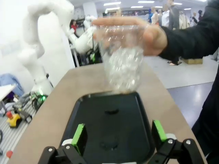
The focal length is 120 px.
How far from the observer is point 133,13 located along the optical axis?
5101mm

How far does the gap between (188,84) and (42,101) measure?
91.60 inches

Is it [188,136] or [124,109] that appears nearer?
[188,136]

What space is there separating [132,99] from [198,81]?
7.634ft

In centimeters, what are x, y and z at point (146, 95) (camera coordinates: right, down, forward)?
(15.4, 4.1, 49.1)

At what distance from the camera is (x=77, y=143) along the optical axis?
0.342 ft

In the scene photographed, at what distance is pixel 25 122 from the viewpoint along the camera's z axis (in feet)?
1.950

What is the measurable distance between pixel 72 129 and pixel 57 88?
36.8 centimetres

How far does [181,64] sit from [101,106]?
3.139 meters

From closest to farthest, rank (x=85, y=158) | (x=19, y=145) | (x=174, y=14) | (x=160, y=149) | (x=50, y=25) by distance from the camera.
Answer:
(x=160, y=149) → (x=85, y=158) → (x=19, y=145) → (x=50, y=25) → (x=174, y=14)

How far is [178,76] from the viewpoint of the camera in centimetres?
229.4

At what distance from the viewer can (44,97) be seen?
29.58 inches

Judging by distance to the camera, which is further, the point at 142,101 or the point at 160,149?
the point at 142,101

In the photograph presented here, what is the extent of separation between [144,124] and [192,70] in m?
2.881

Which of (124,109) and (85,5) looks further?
(85,5)

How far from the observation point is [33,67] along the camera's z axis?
67.2 centimetres

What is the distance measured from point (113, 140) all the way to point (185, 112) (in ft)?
5.026

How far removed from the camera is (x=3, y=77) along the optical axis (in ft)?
5.670

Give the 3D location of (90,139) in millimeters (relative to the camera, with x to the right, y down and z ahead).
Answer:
(-56, 159, 336)

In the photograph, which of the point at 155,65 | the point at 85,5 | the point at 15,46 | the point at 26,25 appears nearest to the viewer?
the point at 26,25

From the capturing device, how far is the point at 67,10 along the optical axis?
0.552m

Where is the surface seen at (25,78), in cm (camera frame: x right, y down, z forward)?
(-154.0, -13.3, 188.6)

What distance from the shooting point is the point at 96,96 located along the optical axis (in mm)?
533
